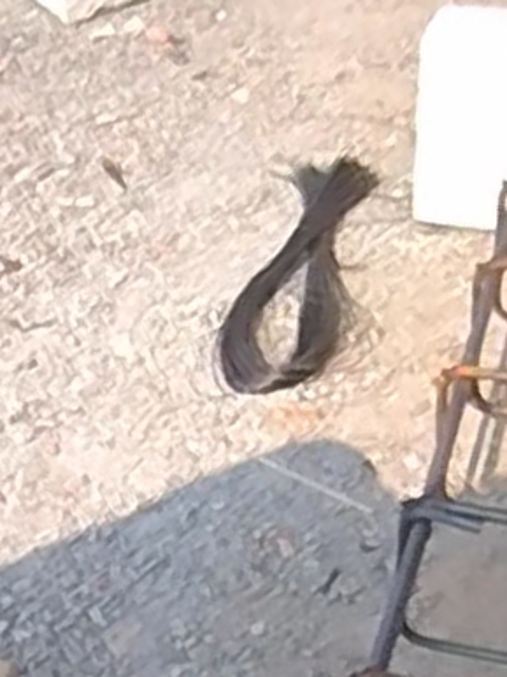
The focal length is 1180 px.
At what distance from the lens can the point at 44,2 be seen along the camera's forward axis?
72.61 inches

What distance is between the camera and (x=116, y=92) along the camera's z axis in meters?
1.60

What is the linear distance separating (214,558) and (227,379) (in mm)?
224

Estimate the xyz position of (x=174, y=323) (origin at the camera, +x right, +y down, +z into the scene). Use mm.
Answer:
(-78, -14, 1162)

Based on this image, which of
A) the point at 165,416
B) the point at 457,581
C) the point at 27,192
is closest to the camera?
the point at 457,581

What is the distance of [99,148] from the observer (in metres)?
1.47

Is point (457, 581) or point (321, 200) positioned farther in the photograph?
point (321, 200)

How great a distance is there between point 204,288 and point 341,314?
0.15 meters

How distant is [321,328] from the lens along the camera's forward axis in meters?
1.12

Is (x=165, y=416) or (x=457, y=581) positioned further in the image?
(x=165, y=416)

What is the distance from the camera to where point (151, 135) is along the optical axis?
149.8 cm

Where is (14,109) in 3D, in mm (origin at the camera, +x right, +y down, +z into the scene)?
(-315, -301, 1572)

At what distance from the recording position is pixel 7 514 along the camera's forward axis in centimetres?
95.4

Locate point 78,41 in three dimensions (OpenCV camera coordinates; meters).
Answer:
(-0.259, -0.436, 1.765)

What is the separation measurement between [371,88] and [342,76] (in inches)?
2.34

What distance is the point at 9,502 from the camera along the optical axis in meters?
0.96

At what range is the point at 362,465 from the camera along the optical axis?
97.4 cm

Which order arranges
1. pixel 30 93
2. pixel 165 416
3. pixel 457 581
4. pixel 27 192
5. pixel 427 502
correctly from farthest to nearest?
pixel 30 93
pixel 27 192
pixel 165 416
pixel 457 581
pixel 427 502

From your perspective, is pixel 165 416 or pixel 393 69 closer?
pixel 165 416

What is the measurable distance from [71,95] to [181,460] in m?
0.77

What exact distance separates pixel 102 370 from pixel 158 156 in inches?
16.82

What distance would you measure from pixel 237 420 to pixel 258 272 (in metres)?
0.24

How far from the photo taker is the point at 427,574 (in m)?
0.86
